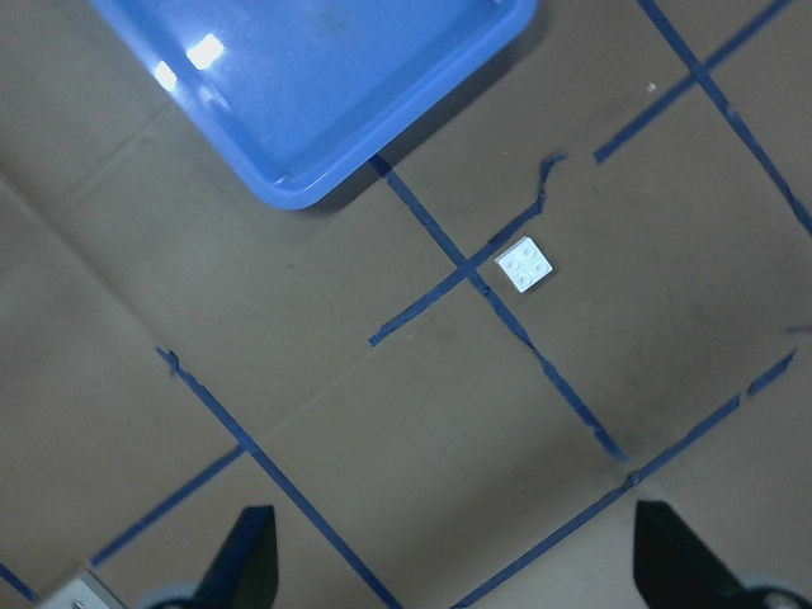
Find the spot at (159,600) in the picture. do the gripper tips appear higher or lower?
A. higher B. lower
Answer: A
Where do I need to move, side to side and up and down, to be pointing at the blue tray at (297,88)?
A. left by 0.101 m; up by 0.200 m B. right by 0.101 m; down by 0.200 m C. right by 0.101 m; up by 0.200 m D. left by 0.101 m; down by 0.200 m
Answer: A
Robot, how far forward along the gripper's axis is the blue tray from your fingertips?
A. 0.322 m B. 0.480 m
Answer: A
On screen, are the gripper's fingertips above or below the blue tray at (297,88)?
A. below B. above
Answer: A
